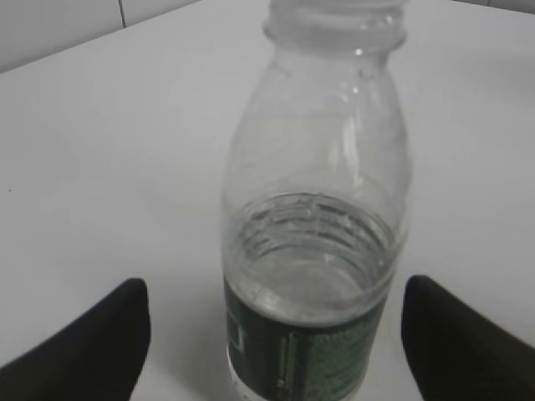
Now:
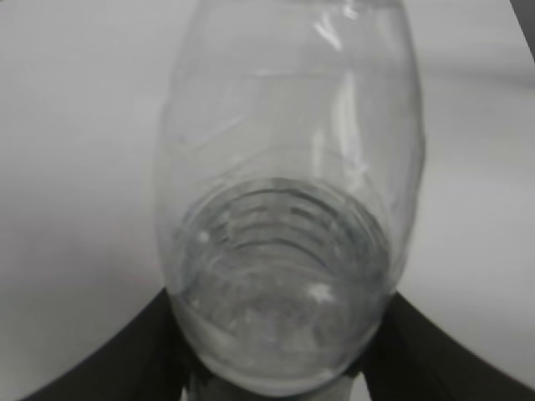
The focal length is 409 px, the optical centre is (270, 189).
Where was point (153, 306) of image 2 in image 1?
on the gripper
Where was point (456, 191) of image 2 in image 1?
out of view
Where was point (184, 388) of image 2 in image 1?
on the gripper
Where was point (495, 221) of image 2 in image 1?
out of view
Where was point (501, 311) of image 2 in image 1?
out of view
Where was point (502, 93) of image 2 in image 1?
out of view
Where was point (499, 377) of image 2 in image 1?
on the gripper
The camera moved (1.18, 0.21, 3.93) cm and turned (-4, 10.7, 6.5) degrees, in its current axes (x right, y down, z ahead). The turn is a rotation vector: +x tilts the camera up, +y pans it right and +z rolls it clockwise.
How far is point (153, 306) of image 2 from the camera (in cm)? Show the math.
In image 1: it moves with the camera, so can't triangulate
Depth by eye ≈ 9.8 cm
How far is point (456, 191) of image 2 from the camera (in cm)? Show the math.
In image 1: out of view, so can't triangulate
Depth by eye ≈ 24.4 cm
